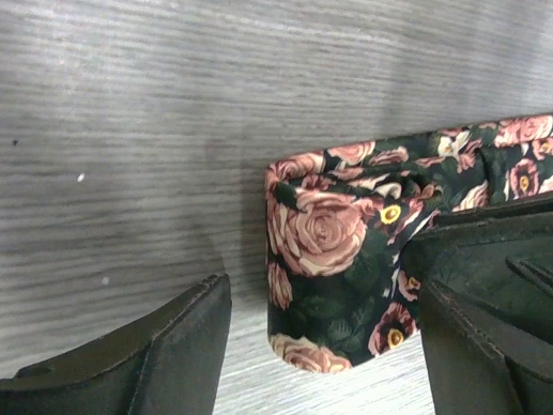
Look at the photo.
The estimated depth of the spot at pixel (87, 412) from the camera is 6.3 cm.
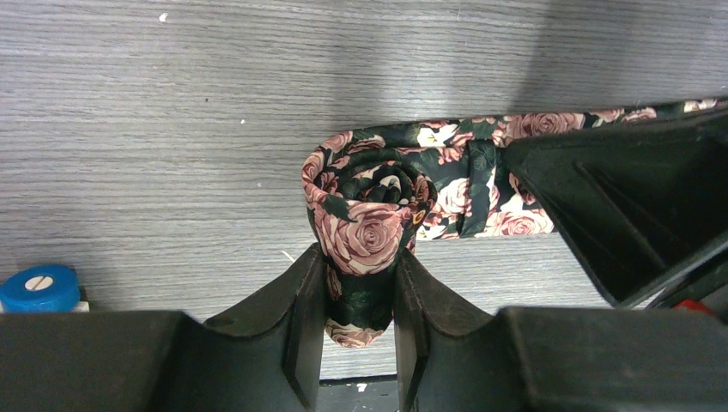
The estimated depth of the spot at pixel (339, 142) from the camera is 14.9 cm.
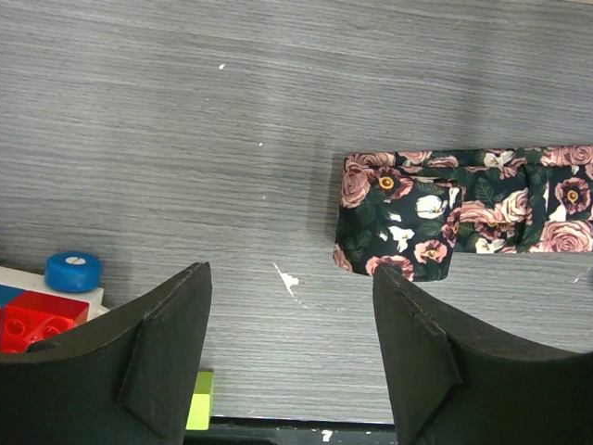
The estimated depth of the spot at pixel (278, 152) from the camera is 22.7 cm.
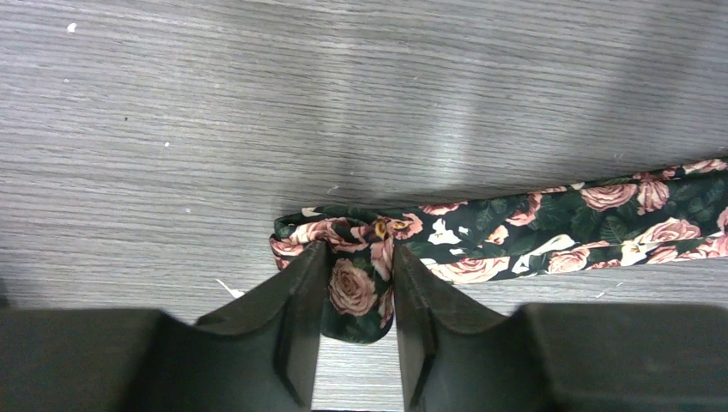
The estimated depth of the spot at pixel (627, 32) from the camera is 13.1 cm.
